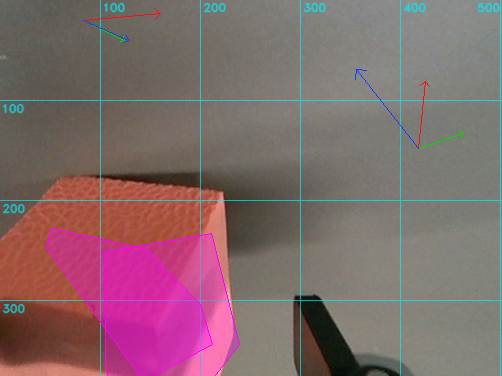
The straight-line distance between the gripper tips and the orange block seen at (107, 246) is three centimetres.
